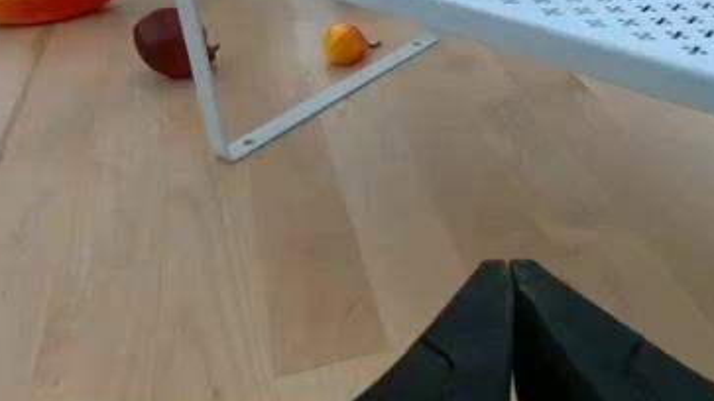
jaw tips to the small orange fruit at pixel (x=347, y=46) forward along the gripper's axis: 374 mm
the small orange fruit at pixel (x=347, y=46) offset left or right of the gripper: 82 mm to the left
